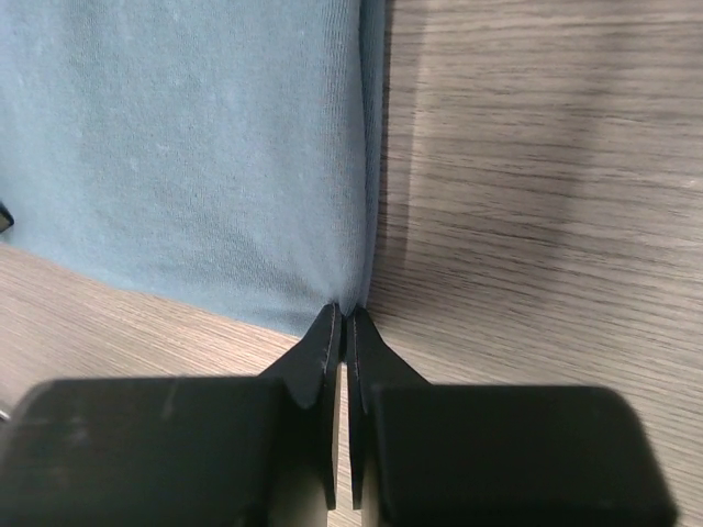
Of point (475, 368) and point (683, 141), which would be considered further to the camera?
point (475, 368)

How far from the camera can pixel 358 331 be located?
11.4 centimetres

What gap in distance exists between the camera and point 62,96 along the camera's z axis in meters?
0.174

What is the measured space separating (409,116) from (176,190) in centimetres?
9.7

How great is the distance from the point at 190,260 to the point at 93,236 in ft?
0.214

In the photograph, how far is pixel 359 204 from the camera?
5.07 inches

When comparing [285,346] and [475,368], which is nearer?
[475,368]

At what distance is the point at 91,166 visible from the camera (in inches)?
7.23

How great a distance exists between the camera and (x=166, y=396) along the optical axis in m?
0.034

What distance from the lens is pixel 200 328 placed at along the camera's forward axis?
0.206 meters

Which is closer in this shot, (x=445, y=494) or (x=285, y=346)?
(x=445, y=494)

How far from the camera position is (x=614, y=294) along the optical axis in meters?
0.110

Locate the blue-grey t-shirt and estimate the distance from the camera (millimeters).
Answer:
[187,143], 152 millimeters

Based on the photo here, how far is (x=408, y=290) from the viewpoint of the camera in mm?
140

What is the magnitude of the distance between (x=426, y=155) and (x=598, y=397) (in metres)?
0.094

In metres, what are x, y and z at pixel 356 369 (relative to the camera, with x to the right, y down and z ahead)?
(0.001, 0.022, 0.089)

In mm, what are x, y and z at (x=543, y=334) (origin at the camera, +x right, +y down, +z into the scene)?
(55, 21, 124)

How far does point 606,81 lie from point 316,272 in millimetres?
97
